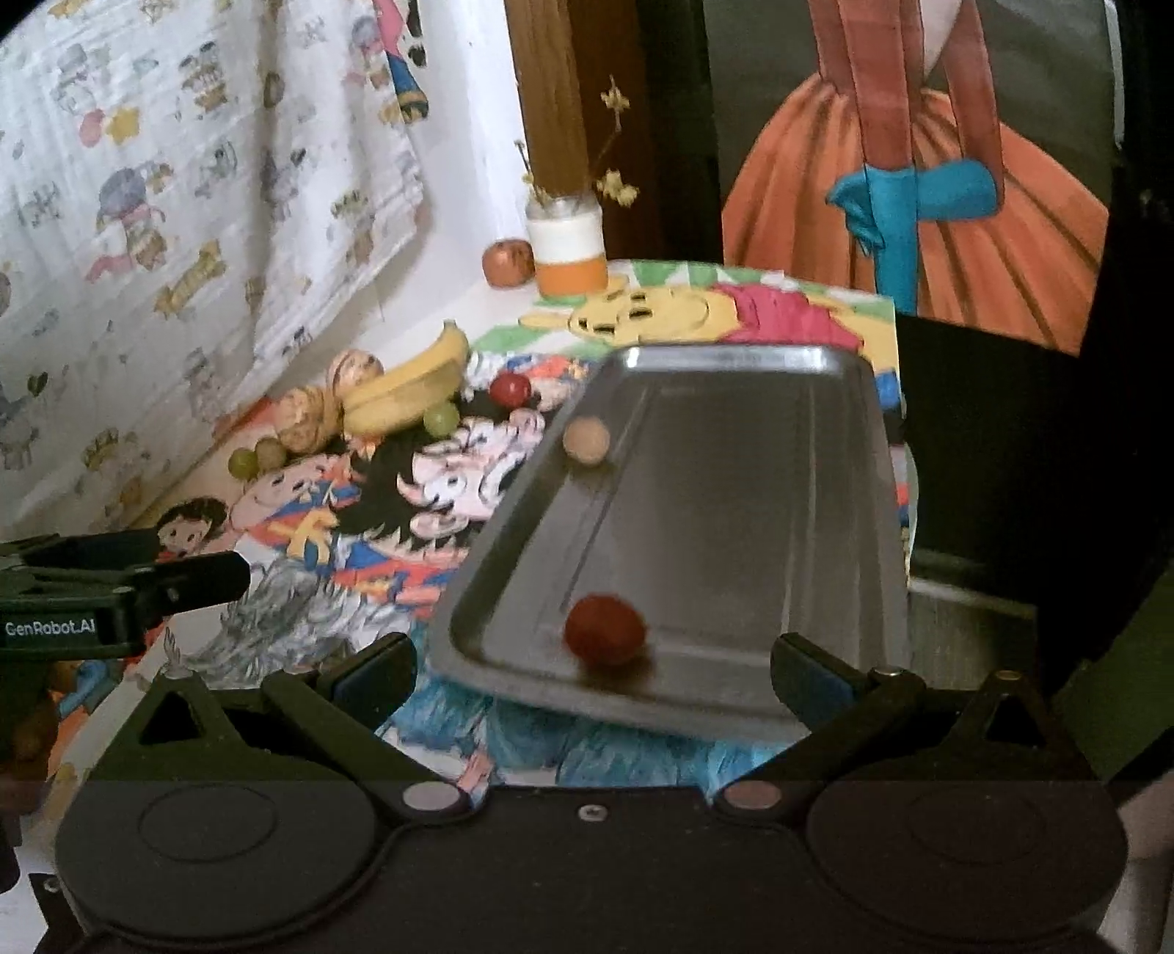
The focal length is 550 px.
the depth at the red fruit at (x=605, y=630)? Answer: 0.210 m.
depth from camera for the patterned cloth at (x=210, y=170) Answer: 0.283 m.
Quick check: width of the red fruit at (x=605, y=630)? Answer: 0.033 m.
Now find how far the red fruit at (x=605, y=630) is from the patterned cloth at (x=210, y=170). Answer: 0.435 m.
